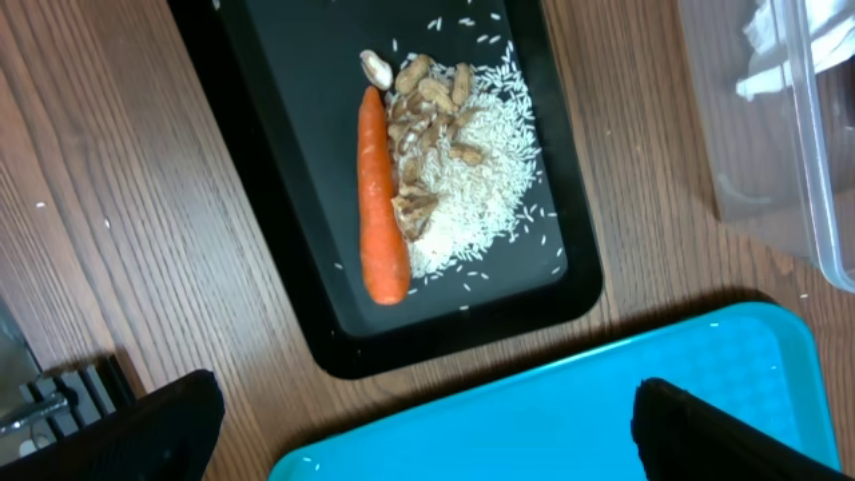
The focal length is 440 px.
What's the distance from the claw tips to the carrot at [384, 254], in mm? Answer: 177 millimeters
Distance of the black tray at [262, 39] from the gripper fingertips, in mm? Answer: 254 millimeters
